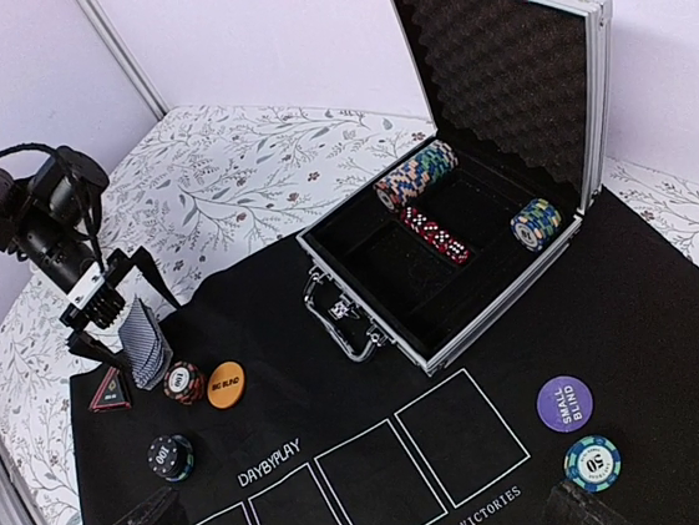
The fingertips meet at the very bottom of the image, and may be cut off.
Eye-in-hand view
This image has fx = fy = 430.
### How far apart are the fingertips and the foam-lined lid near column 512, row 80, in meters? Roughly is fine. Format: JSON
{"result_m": 0.34}

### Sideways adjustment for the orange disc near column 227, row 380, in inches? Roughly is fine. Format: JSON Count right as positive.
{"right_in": -5}

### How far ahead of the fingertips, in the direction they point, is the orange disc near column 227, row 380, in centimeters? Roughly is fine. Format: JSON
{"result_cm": 27}

